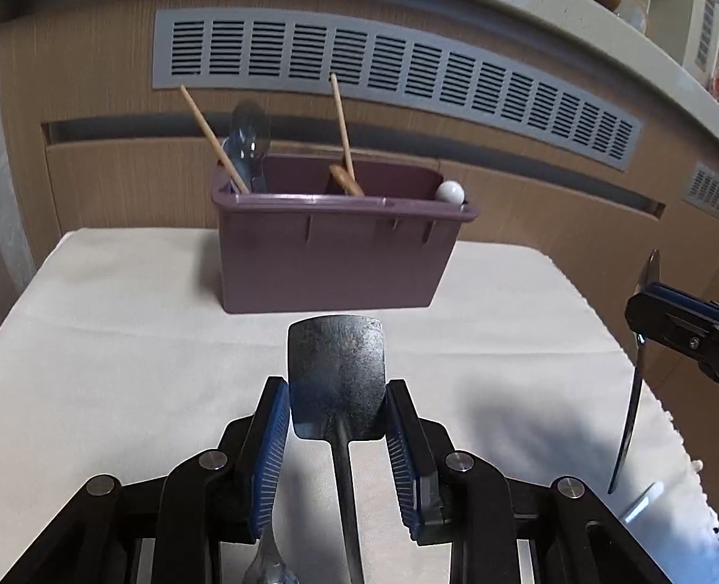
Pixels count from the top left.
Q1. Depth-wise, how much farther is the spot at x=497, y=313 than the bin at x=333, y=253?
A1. 0.078 metres

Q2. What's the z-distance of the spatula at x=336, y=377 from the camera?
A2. 0.116 metres

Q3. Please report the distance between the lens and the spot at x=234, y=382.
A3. 0.233 metres

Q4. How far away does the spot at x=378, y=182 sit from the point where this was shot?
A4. 0.319 metres

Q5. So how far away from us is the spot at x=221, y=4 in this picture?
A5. 0.244 metres

